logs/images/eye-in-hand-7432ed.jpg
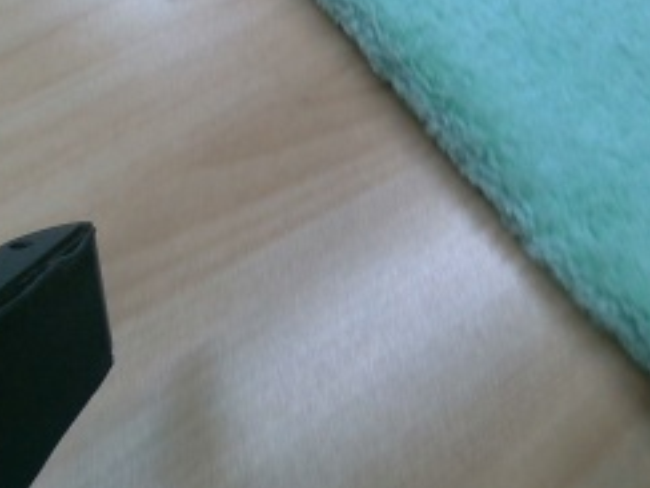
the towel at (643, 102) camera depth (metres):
0.14
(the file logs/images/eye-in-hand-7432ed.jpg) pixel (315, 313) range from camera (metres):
0.13
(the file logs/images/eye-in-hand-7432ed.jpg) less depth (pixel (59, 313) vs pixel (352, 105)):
pixel (59, 313)
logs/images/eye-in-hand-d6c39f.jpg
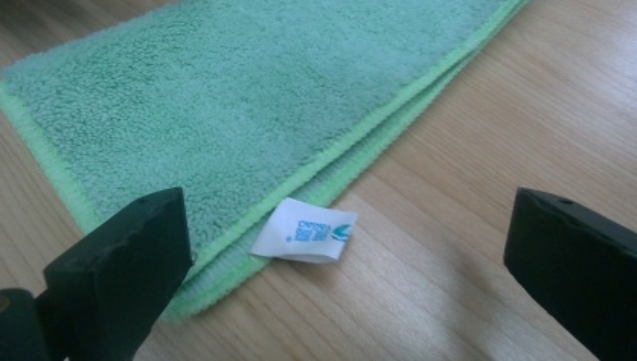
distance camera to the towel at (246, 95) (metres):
0.14
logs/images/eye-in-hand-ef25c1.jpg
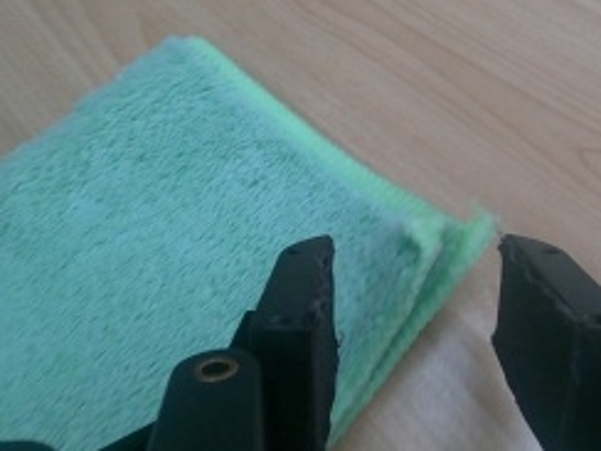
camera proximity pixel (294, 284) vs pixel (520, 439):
pixel (294, 284)
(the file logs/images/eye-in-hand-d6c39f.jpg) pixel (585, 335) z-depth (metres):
0.07
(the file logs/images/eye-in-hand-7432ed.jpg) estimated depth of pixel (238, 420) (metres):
0.12
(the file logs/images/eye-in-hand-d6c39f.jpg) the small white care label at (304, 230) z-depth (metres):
0.11
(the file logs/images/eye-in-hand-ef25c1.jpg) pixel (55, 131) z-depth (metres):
0.16
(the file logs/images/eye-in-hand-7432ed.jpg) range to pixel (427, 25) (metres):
0.15
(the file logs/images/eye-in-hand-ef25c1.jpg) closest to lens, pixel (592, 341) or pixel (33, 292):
pixel (592, 341)
